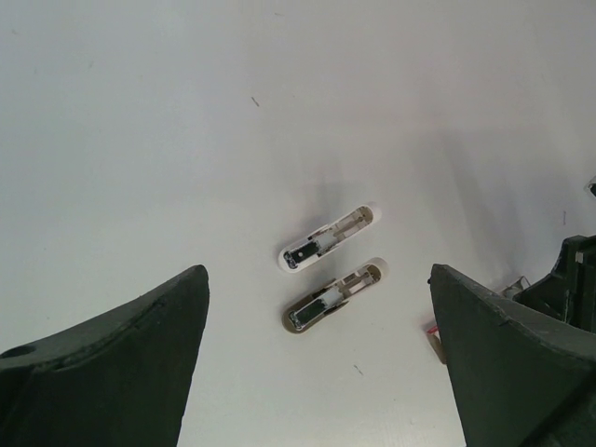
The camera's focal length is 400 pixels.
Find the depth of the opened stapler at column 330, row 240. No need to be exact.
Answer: Its depth is about 40 centimetres.
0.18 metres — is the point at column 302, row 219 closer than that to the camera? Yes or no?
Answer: No
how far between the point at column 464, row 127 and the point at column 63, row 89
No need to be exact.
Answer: The distance is about 46 centimetres.
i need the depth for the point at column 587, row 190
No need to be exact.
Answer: Approximately 54 centimetres.
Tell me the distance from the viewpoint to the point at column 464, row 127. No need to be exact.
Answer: Depth: 52 centimetres.
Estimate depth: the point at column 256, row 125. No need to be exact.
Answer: 44 centimetres, roughly.
